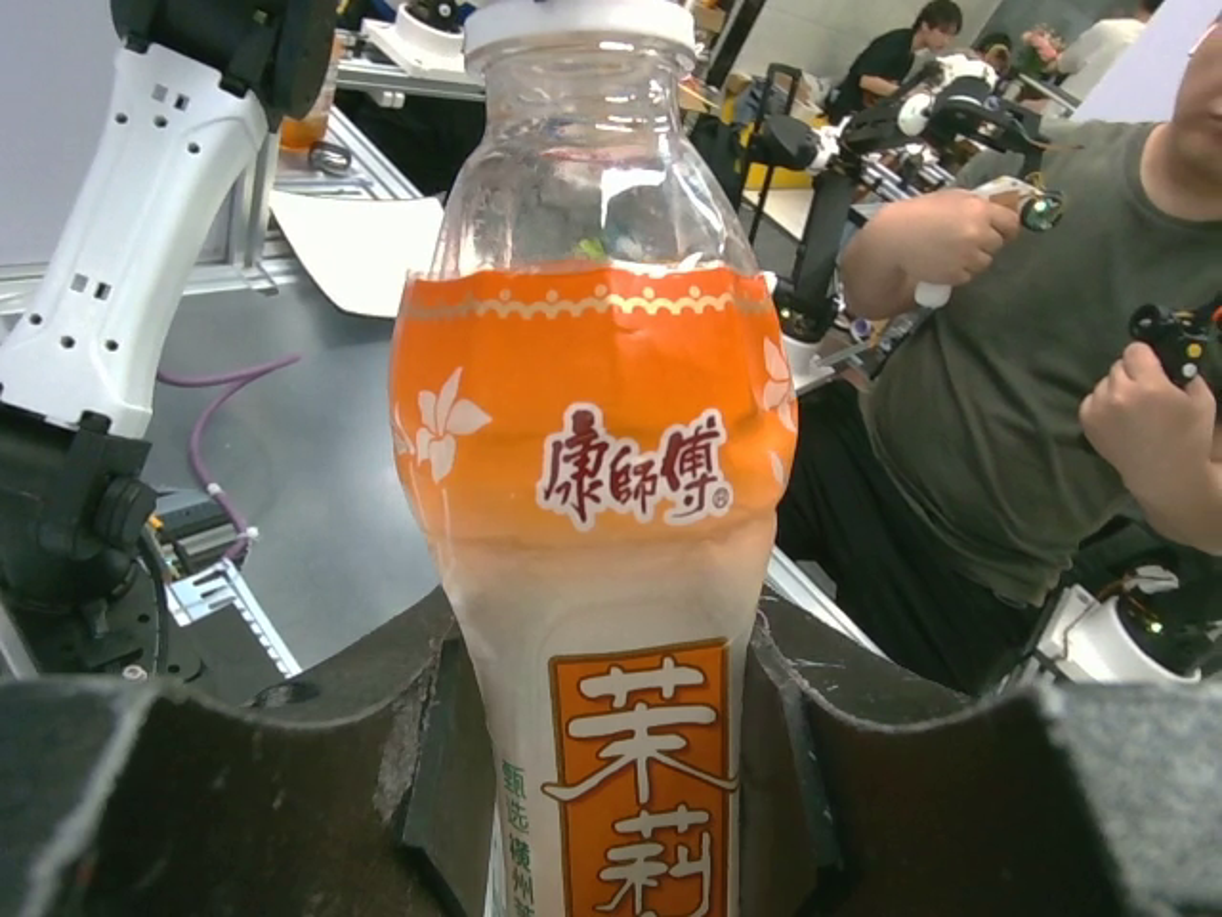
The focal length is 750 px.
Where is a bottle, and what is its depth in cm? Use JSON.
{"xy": [596, 411], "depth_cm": 8.3}
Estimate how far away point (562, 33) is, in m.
0.09
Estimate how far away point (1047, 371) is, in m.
0.86
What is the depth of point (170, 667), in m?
0.45
